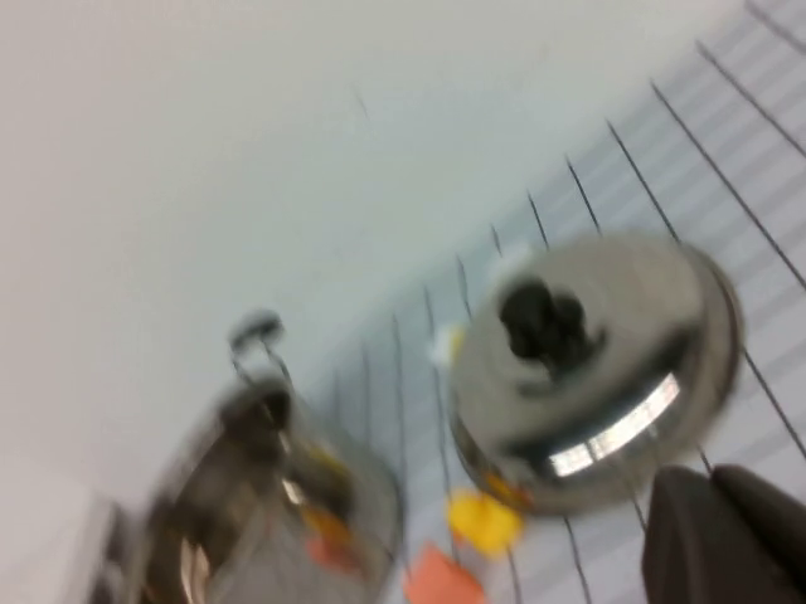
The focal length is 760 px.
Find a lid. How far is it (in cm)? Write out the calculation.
Pixel: (597, 361)
Edge pixels: (454, 407), (741, 330)
Size in the image = sqrt((741 - 454)**2 + (407 - 330)**2) = 297 px
Physical size ~ 20.0 cm
Depth = focal length * physical size / size in the image = 760 * 20.0 / 297 = 51.2 cm
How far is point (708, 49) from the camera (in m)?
0.698
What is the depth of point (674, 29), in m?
0.708
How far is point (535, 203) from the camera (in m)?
0.771
